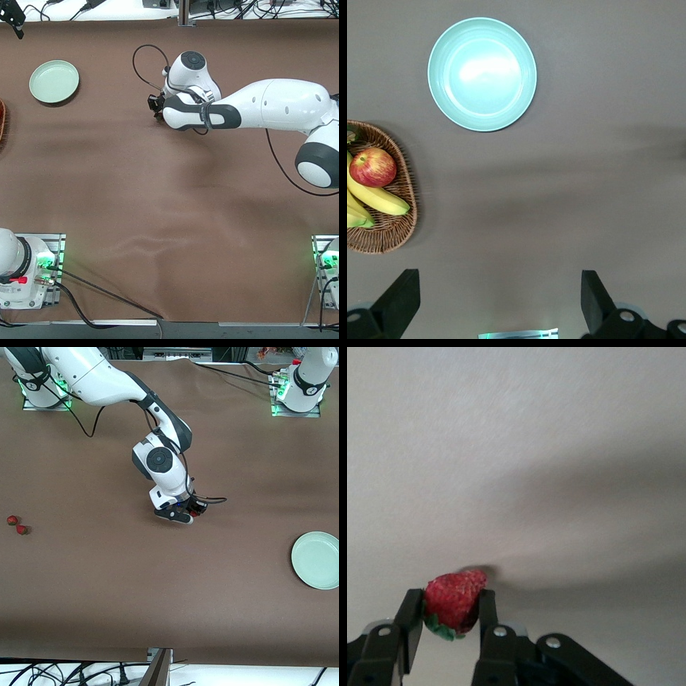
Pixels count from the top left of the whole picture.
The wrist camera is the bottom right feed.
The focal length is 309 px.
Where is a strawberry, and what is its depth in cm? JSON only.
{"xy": [452, 602], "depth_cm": 14.4}
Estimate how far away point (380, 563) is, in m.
0.198
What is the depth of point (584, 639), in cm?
16.5
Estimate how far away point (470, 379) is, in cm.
15.9
